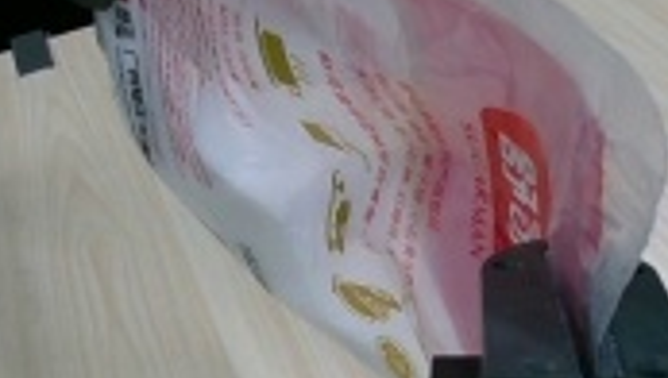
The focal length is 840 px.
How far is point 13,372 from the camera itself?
369mm

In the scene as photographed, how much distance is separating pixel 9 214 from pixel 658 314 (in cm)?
40.9

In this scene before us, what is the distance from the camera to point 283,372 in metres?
0.34

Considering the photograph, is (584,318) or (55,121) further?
(55,121)

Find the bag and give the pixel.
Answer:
(349,129)

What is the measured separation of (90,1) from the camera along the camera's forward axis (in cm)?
22.3

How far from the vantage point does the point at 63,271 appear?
1.340 feet

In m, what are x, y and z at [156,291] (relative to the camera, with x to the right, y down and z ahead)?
(-0.076, 0.046, 0.388)

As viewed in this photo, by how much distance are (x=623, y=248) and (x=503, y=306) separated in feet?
0.05

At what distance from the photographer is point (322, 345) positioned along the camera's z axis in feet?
1.13

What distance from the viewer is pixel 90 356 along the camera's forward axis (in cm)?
36.6

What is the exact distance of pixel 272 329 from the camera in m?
0.36

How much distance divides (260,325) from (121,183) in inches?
5.14

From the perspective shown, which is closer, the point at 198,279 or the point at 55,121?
the point at 198,279

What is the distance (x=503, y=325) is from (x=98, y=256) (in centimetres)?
34.7

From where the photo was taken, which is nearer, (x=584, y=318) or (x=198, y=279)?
(x=584, y=318)

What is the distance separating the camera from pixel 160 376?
0.35 m

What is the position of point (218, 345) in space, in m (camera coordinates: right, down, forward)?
(-0.046, 0.065, 0.356)
